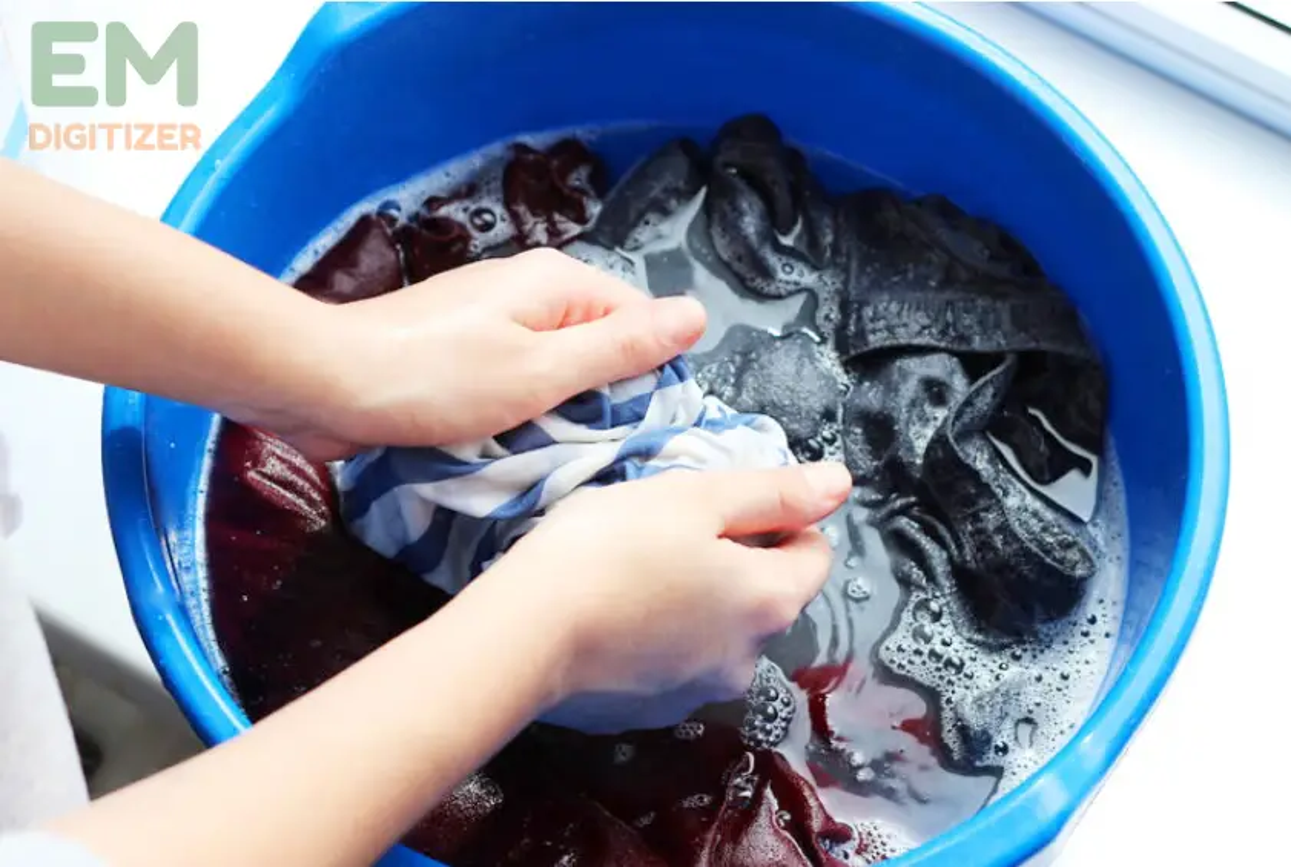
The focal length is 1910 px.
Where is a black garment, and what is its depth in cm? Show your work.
Location: (932, 372)
Edge pixels: (762, 118), (1079, 597)
Size in pixels = sqrt((1079 - 762)^2 + (597 - 118)^2) = 574 px
Actual size: about 23.0 cm
Distance = focal length * actual size / size in pixels = 1910 * 23.0 / 574 = 76.5 cm
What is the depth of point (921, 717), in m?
0.708
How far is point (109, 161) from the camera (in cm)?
82.7
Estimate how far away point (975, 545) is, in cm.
72.7
